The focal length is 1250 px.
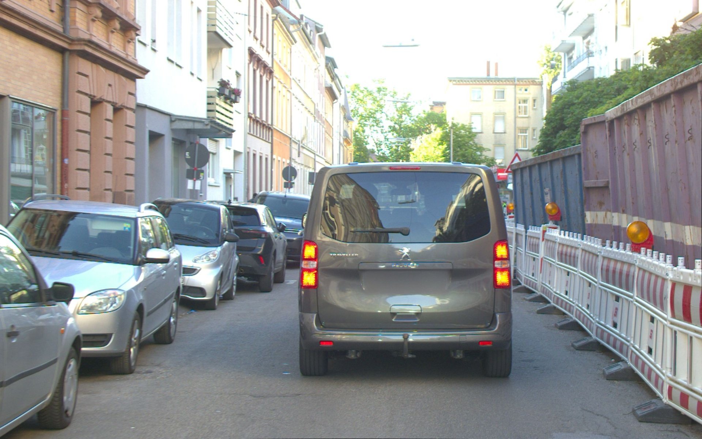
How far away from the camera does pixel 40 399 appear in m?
7.51

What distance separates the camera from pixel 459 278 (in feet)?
33.1

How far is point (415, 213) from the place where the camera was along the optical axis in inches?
401

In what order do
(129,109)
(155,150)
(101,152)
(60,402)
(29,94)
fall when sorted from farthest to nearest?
(155,150) → (129,109) → (101,152) → (29,94) → (60,402)

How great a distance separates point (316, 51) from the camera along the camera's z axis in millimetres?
78939

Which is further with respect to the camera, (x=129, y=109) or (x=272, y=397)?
(x=129, y=109)

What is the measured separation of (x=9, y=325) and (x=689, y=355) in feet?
14.9

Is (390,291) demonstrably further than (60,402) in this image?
Yes

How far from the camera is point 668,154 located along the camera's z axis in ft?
36.4

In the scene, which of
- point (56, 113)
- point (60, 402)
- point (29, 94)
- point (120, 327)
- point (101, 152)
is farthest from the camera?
point (101, 152)

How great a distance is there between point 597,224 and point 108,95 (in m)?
10.6

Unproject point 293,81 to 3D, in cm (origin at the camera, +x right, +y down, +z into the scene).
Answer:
(-278, -664, 6271)

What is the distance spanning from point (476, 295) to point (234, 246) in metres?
9.15

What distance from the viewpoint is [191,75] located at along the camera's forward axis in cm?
3319

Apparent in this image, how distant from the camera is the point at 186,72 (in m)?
32.6

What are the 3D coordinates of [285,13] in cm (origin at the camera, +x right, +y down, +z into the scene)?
(-295, -930, 5825)

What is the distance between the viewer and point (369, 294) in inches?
397

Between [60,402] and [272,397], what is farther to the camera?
[272,397]

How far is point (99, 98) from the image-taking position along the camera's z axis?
2260 cm

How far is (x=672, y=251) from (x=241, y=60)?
33.8 m

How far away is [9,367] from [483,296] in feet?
14.5

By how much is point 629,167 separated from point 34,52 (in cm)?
981

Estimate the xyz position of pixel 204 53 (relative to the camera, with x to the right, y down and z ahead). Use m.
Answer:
(-4.11, -4.57, 35.74)
